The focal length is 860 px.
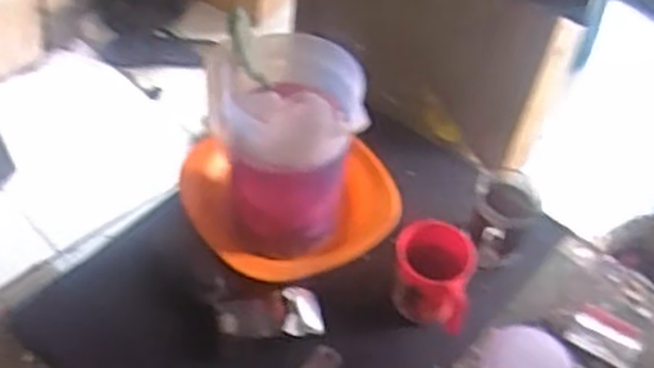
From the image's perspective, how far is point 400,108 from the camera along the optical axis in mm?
1155

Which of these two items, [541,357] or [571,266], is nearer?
[541,357]

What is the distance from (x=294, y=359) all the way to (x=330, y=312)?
0.126 meters

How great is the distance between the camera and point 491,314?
0.927 m

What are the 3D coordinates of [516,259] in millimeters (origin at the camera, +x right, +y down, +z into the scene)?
(204, 81, 954)

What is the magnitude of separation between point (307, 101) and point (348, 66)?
5.6 centimetres

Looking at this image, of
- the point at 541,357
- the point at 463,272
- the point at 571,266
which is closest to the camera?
the point at 541,357

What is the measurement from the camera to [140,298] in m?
0.896

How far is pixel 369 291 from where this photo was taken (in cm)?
97.4

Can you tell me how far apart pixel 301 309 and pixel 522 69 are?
1.200 feet

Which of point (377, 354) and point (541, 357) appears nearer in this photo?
point (541, 357)

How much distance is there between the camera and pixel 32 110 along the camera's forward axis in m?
2.074

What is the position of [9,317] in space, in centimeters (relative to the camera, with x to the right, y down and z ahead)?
(-32.9, 13.8, 89.0)

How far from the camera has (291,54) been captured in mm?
849

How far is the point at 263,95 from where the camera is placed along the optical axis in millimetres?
855

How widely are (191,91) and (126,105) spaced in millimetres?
163

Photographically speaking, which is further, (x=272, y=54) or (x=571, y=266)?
(x=571, y=266)

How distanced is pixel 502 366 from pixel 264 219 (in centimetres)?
28.0

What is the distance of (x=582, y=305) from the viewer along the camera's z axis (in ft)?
3.071

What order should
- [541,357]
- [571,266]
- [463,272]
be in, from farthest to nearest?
[571,266] → [463,272] → [541,357]

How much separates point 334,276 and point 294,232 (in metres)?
0.088

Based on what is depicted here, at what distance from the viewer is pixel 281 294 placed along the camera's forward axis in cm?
88.6

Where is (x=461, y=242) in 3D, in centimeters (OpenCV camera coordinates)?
(13.3, 5.8, 87.7)
